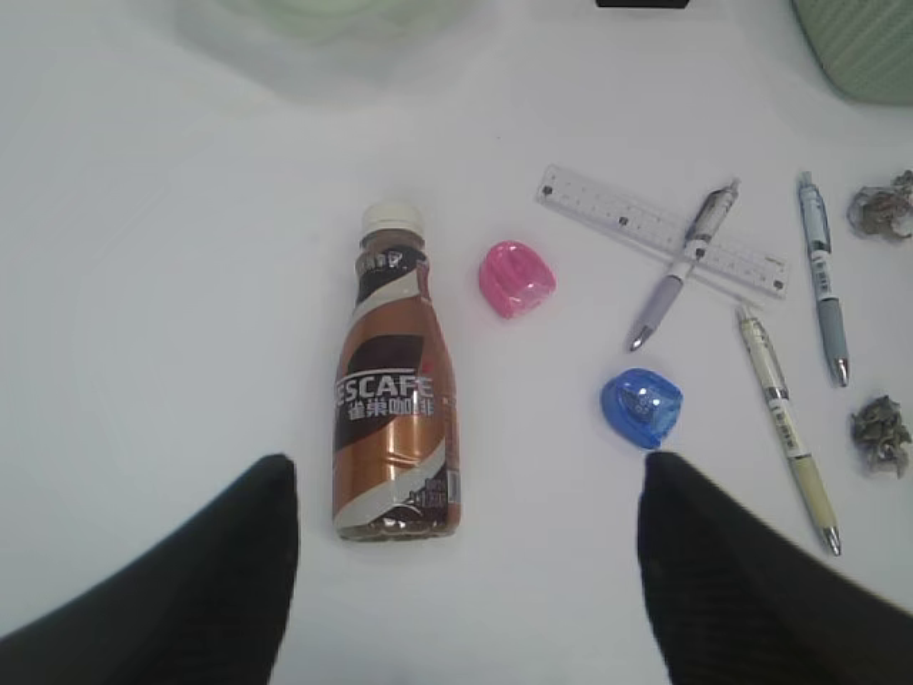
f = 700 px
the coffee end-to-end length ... 163 mm.
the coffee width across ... 53 mm.
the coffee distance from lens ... 303 mm.
